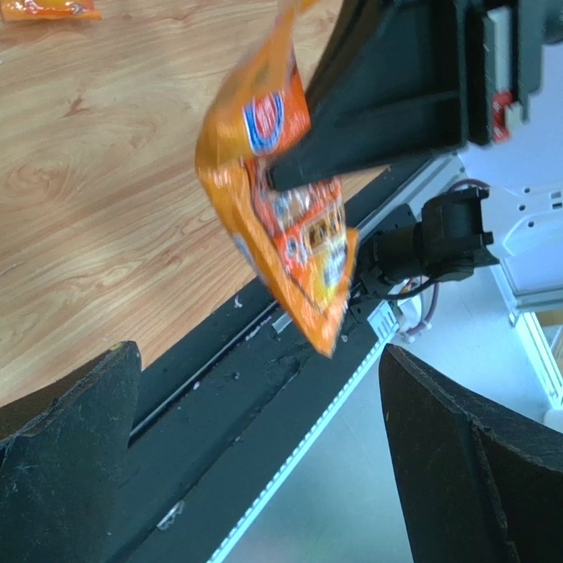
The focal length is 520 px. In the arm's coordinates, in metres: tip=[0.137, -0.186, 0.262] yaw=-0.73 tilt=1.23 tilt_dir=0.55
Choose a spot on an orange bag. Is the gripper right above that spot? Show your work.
Orange bag: at (295, 240)
Spot straight below the gripper: (12, 389)
Error right in the picture ≈ 0.037 m
Error up in the picture ≈ 0.050 m
Picture right, in the arm's axes = (cos(yaw), sin(yaw)) = (cos(-0.73), sin(-0.73)) = (0.745, -0.667)
Picture up, in the arm's axes = (-sin(yaw), cos(yaw)) = (0.667, 0.745)
Move = error right * picture right + error up * picture up = 0.037 * (0.745, -0.667) + 0.050 * (0.667, 0.745) = (0.061, 0.013) m
Target = tip + move = (0.137, -0.186) + (0.061, 0.013) = (0.198, -0.173) m
Length of the move = sqrt(0.061^2 + 0.013^2) = 0.062 m
Lined up (within 0.02 m)? 0.062 >= 0.02, so no
